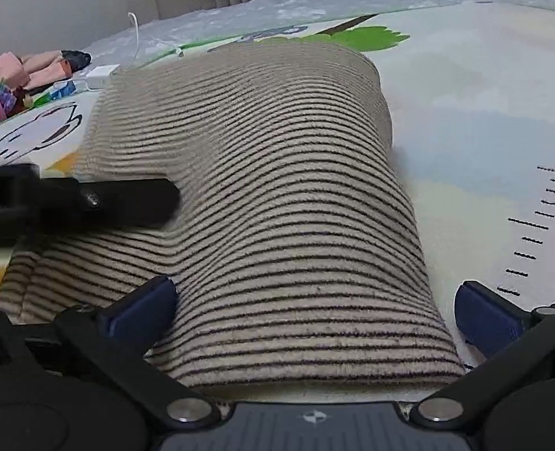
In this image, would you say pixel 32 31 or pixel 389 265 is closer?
pixel 389 265

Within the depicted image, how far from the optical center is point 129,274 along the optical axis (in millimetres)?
147

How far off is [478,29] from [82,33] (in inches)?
66.25

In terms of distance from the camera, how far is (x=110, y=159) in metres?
0.164

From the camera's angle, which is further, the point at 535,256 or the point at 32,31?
the point at 32,31

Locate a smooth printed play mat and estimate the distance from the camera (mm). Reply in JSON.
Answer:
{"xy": [510, 139], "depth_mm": 226}

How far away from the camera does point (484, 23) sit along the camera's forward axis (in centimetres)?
43.5

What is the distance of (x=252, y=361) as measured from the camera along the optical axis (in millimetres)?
101

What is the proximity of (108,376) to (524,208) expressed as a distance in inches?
7.18

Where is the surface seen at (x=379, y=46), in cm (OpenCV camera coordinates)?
(11.9, -21.2, 46.5)

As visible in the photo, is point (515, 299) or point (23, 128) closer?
point (515, 299)

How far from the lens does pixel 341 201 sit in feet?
0.395

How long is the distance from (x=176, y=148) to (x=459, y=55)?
321 mm

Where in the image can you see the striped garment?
(276, 197)

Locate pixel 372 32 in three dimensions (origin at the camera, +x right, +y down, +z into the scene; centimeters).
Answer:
(12.6, -26.2, 52.8)

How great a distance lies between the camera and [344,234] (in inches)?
4.65

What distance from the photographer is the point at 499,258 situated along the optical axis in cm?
15.5

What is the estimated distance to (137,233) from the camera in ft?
0.508

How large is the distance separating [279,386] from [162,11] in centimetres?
221.5
